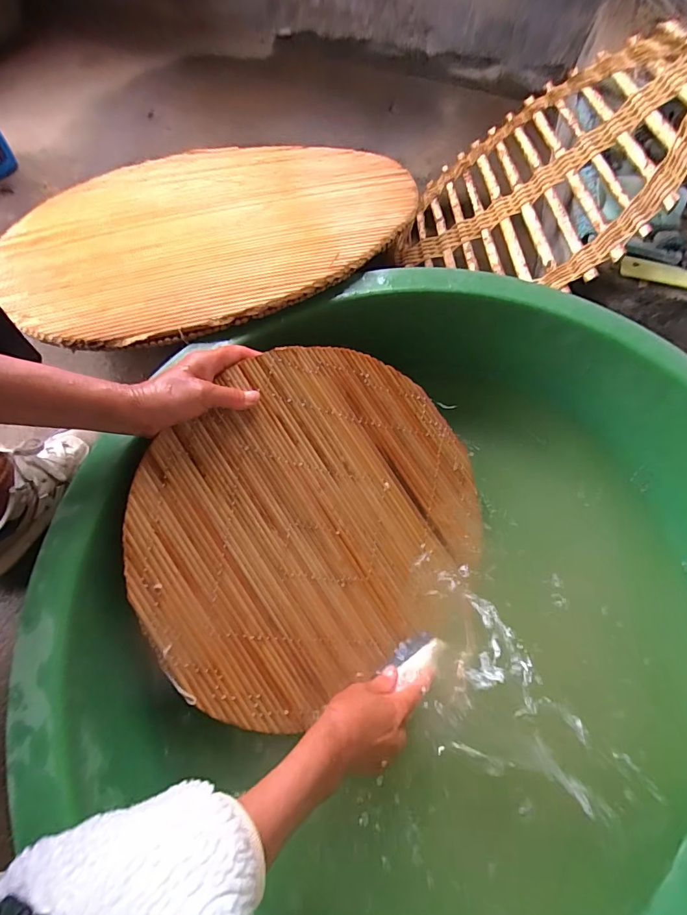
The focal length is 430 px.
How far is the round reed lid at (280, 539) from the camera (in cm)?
44.9
